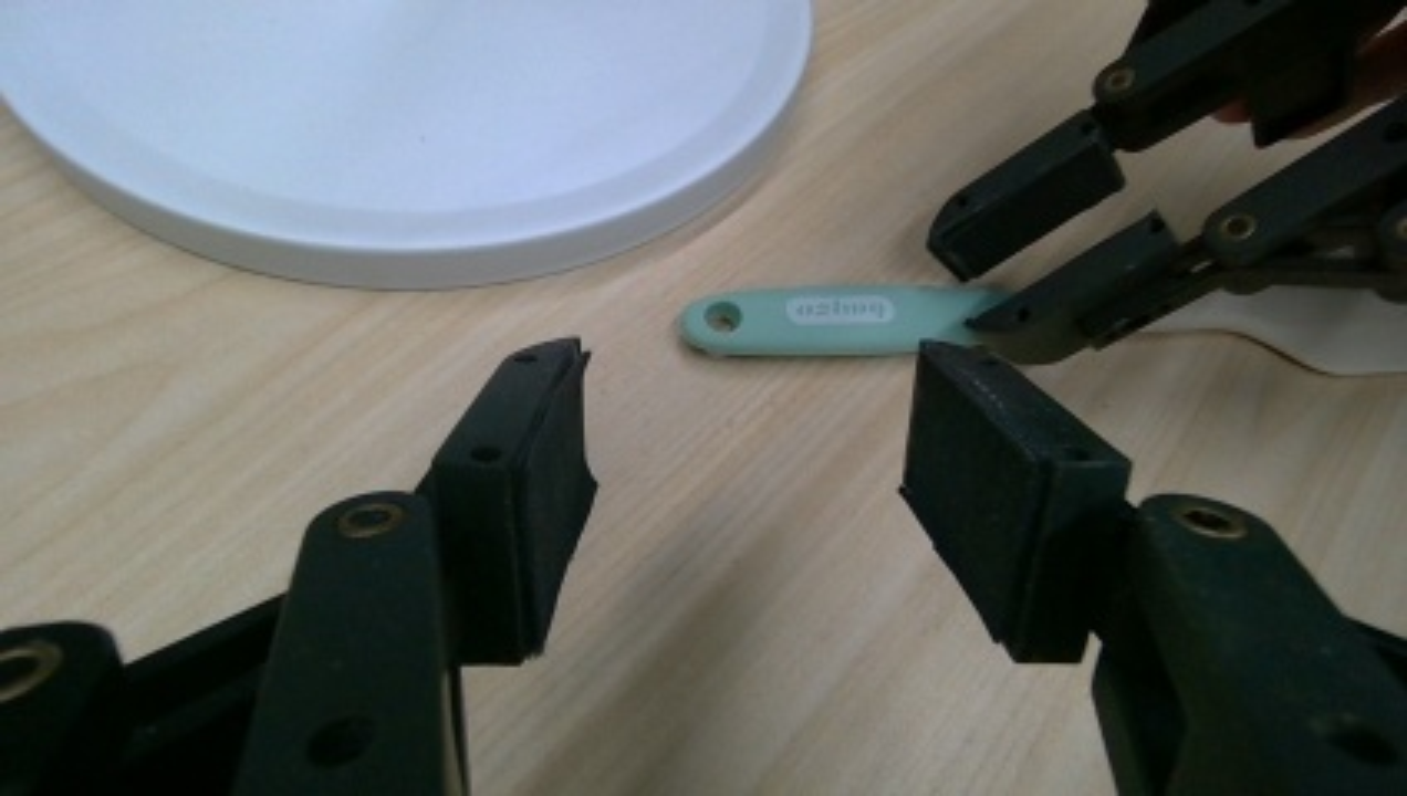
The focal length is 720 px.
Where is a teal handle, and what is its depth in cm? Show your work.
Location: (837, 320)
Endpoints: (842, 286), (842, 353)
Apparent size = 353 - 286 = 67 px
Actual size ≈ 1.5 cm
Distance from the camera = focal length · actual size / apparent size = 720 · 1.5 / 67 = 16.1 cm
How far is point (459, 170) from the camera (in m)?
0.16
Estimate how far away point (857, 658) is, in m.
0.13
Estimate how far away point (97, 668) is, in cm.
5.8
